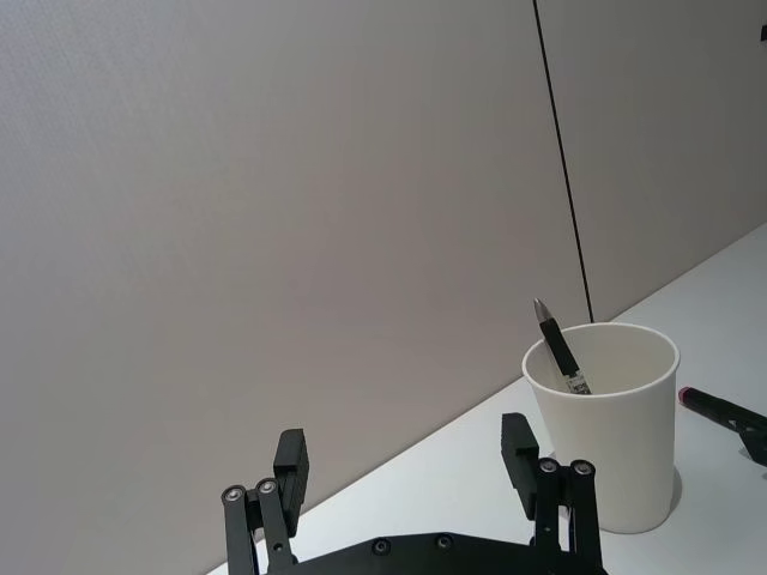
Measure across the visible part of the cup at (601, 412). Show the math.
Physical size ≈ 13.3 cm
Endpoints: (601, 324), (601, 526)
Size in pixels = 526 - 324 = 202 px
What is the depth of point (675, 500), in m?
0.314
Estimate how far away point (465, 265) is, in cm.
45.0
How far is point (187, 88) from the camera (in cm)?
31.9
